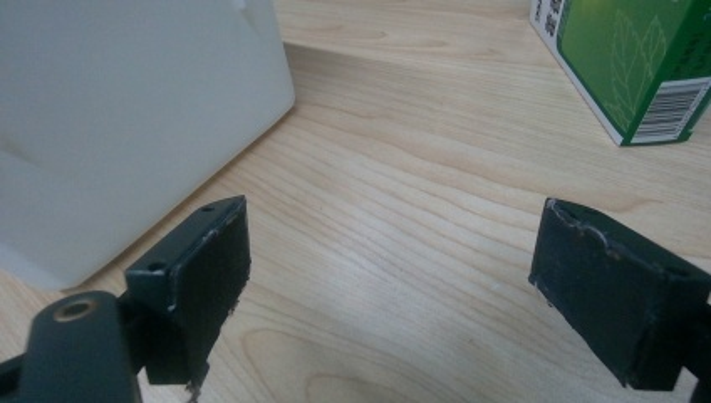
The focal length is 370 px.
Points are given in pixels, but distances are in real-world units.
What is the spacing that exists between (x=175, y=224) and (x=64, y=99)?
0.070 metres

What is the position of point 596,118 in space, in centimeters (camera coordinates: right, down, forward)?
(12.3, -4.2, 18.5)

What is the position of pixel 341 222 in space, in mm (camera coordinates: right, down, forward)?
(-6, 9, 162)

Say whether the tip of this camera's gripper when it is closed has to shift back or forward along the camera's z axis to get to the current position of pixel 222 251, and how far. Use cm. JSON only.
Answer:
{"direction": "back", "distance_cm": 3.3}

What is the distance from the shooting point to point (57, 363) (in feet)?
0.160

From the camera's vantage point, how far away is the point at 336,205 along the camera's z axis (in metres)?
0.169

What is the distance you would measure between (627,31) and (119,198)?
0.225 meters

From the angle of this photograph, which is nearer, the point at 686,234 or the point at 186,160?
the point at 686,234

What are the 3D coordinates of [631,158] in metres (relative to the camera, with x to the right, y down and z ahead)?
(0.125, -0.019, 0.164)

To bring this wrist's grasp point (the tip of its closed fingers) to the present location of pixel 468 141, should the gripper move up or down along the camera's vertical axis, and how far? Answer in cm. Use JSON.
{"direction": "up", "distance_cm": 3.7}

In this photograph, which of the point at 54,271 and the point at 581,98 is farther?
the point at 581,98

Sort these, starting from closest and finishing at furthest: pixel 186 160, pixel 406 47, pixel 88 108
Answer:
1. pixel 88 108
2. pixel 186 160
3. pixel 406 47

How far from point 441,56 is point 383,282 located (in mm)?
174

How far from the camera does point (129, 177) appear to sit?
15.0cm

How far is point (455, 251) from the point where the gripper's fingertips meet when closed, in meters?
0.046

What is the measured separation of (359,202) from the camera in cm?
16.8

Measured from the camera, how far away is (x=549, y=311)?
0.406ft

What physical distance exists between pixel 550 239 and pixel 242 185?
146 millimetres

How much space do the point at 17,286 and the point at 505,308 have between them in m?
0.205

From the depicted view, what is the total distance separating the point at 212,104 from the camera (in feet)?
0.556

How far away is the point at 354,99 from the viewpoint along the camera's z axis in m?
0.225

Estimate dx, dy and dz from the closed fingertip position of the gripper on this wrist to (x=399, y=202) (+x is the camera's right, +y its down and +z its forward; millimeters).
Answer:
(11, -6, 52)

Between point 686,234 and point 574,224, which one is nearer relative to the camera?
point 574,224

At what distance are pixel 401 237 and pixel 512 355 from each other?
58mm

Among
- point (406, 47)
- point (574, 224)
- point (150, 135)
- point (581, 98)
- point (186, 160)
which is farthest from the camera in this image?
point (406, 47)

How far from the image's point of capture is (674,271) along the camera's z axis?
0.060m

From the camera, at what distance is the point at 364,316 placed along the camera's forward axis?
0.431 ft
